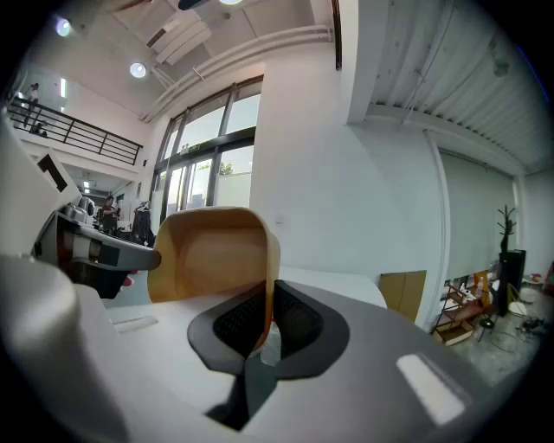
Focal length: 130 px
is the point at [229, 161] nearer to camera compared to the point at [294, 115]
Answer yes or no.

no

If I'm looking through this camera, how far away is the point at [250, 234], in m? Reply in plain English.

0.14 meters.

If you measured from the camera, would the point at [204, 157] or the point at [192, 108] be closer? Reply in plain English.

the point at [204, 157]

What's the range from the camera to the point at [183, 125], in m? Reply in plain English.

2.69 meters.

